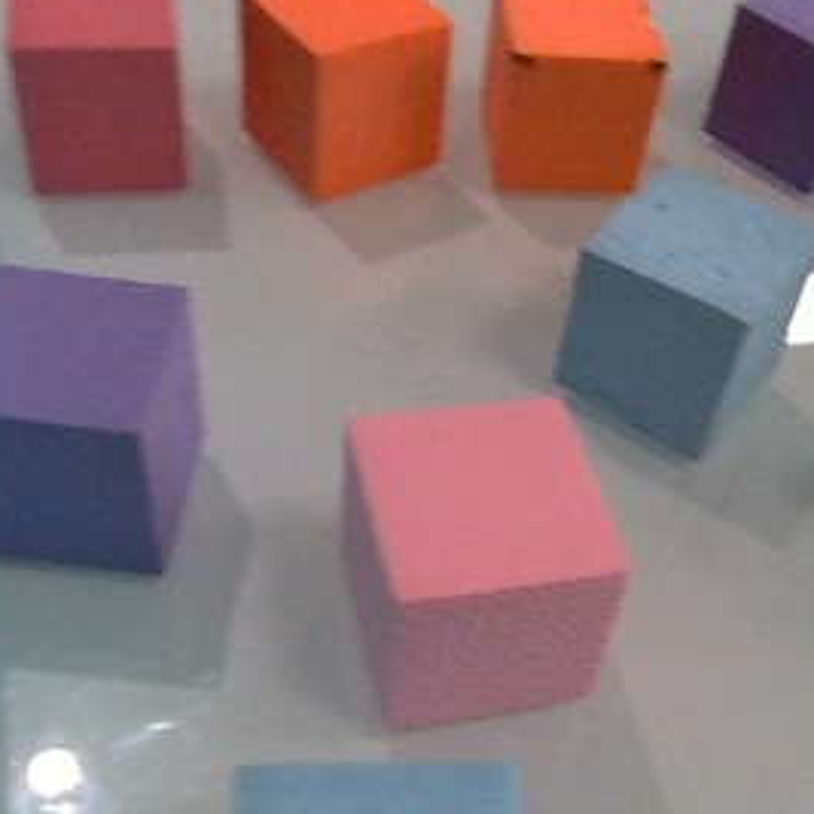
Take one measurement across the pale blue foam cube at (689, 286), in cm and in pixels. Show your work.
Actual size ~ 8.3 cm
Endpoints: (622, 421), (737, 192)
Apparent size = sqrt((737 - 622)**2 + (421 - 192)**2) = 256 px
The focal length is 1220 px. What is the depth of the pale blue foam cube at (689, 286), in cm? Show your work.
Depth = focal length * actual size / apparent size = 1220 * 8.3 / 256 = 39.6 cm
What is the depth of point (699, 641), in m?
0.363
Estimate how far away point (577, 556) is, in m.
0.292
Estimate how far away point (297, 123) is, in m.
0.454
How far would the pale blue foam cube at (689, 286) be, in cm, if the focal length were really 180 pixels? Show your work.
Depth = focal length * actual size / apparent size = 180 * 8.3 / 256 = 5.8 cm
